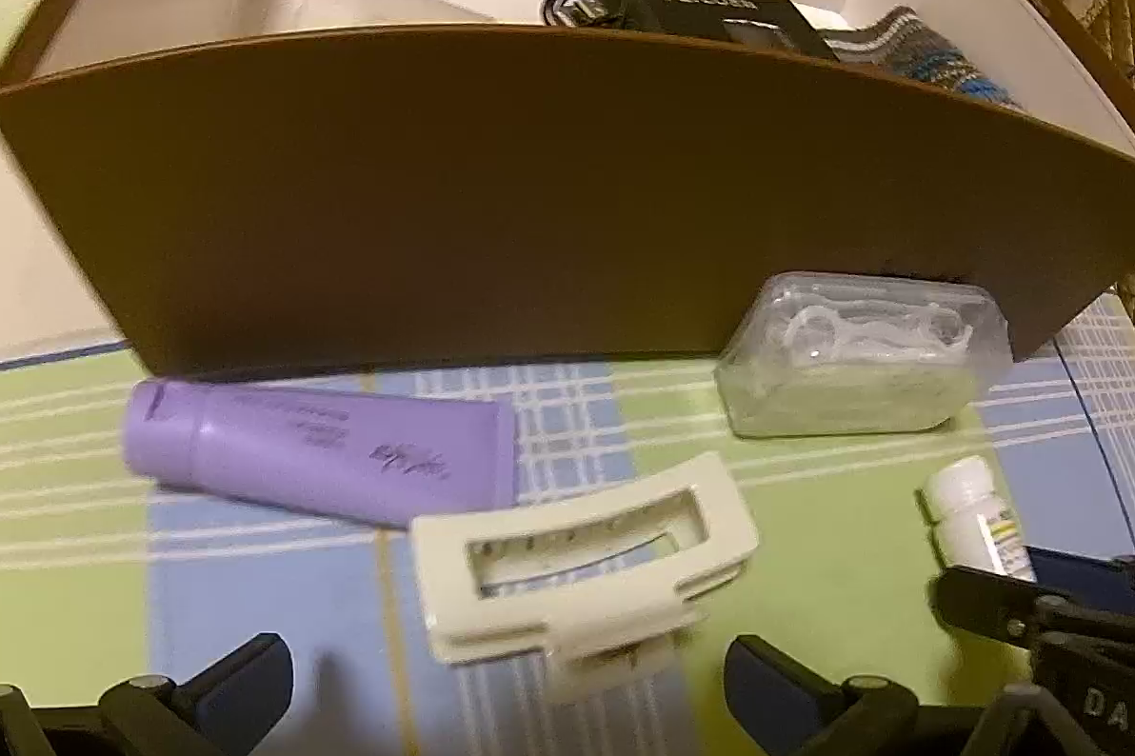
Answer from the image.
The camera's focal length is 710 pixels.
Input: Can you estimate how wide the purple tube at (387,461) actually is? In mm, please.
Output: 34 mm
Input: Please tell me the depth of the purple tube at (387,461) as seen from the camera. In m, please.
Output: 0.188 m
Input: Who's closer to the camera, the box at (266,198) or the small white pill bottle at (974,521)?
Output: the box
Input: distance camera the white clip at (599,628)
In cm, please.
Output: 16.3 cm
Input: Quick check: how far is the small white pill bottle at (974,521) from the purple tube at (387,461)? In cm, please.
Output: 17.7 cm
